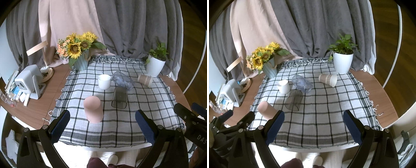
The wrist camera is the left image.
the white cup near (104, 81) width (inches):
2.5
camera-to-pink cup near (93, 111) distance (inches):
9.5
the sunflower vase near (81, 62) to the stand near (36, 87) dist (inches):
13.3
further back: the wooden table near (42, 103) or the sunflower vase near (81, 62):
sunflower vase
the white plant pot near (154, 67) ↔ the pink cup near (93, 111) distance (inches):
19.8
